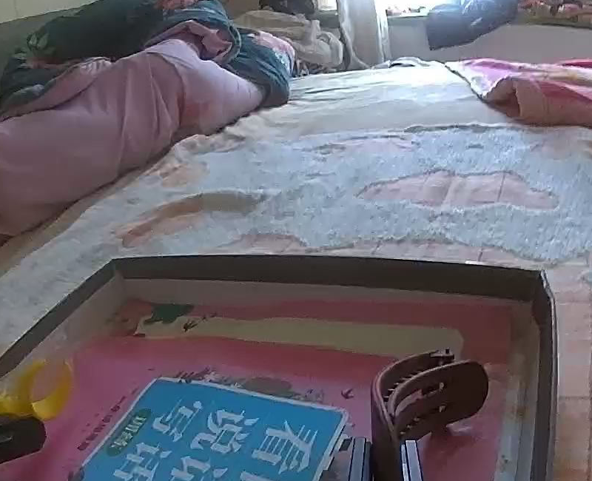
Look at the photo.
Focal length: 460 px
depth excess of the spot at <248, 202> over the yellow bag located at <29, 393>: 0.275 m.
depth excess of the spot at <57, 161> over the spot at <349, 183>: 0.214 m.
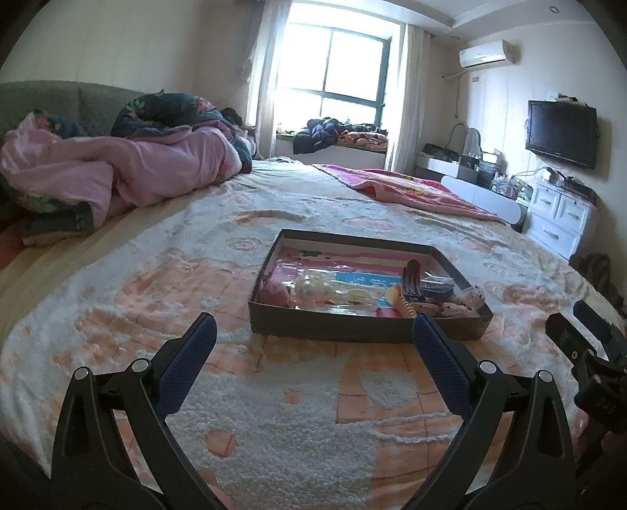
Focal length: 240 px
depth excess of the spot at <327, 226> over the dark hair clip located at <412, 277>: 0.215 m.
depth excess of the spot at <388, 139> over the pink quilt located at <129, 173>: 2.272 m.
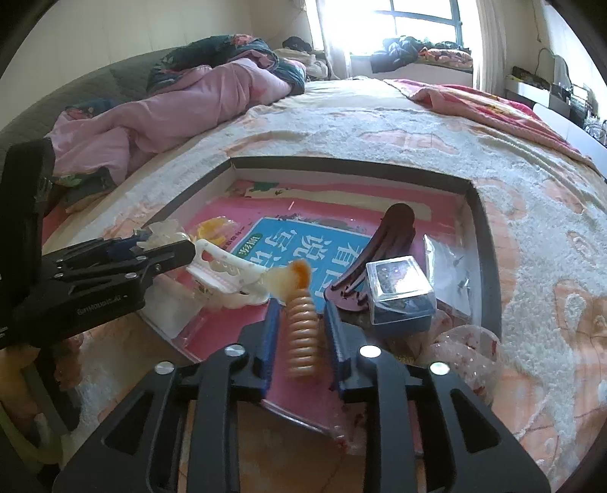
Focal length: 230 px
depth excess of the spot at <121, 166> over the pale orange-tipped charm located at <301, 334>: 0.377 m.
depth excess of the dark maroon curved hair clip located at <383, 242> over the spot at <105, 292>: 0.088 m.
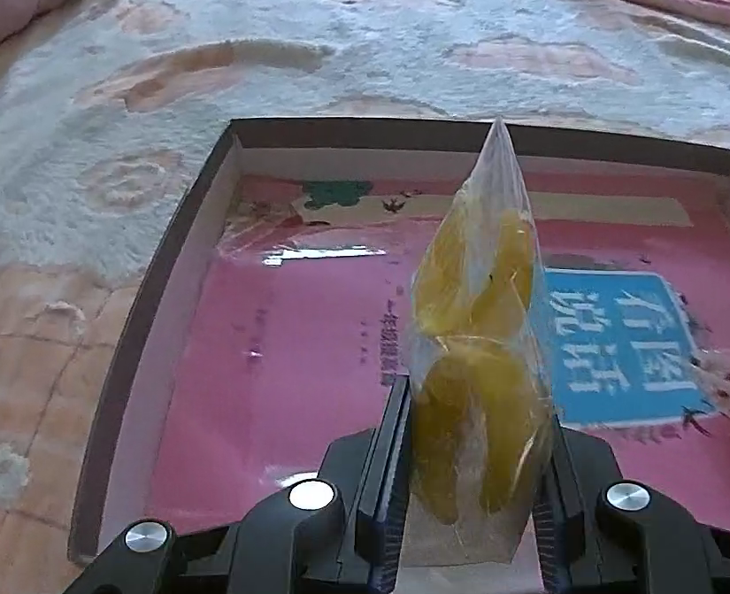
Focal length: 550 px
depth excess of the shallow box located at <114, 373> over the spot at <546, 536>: 0.081 m.
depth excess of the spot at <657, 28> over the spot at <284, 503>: 0.438 m.
